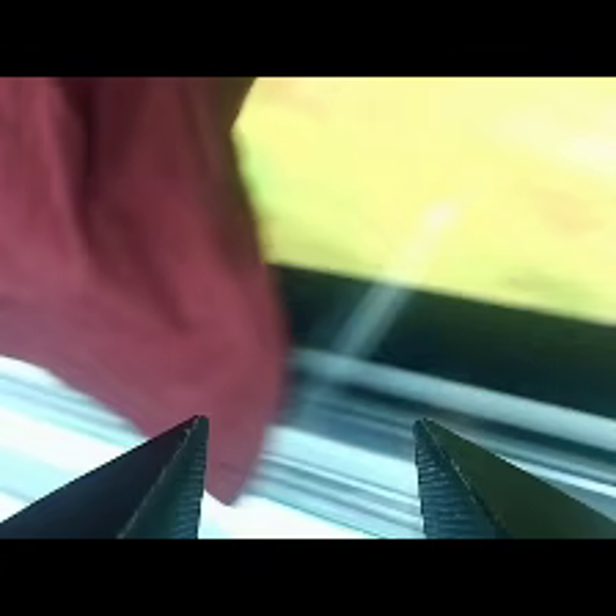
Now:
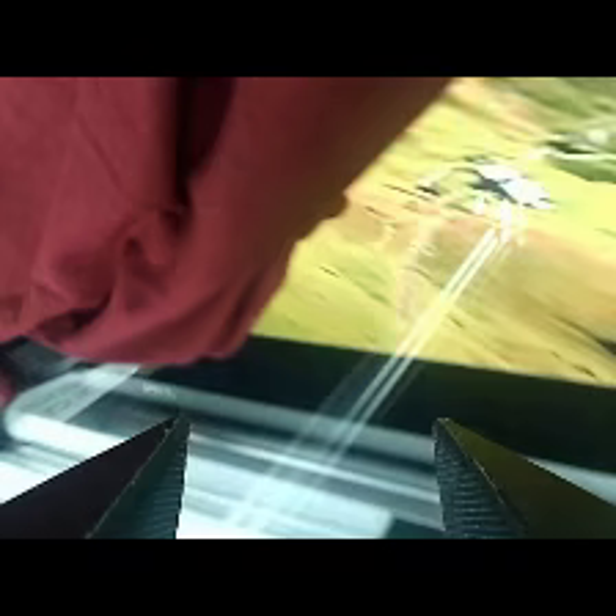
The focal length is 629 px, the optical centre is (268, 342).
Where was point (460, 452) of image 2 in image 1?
on the gripper
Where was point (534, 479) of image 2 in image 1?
on the gripper
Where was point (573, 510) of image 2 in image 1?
on the gripper
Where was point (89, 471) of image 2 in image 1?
on the gripper
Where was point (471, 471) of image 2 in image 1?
on the gripper
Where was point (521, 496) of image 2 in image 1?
on the gripper
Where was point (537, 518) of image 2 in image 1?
on the gripper
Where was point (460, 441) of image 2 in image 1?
on the gripper
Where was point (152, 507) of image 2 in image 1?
on the gripper
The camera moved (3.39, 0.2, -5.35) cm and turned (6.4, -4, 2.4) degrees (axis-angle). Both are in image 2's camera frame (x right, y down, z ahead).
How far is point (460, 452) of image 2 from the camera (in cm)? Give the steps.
In image 1: it moves with the camera, so can't triangulate
Estimated depth ≈ 15.1 cm
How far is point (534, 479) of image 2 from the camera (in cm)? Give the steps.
In image 1: it moves with the camera, so can't triangulate
Estimated depth ≈ 12.5 cm
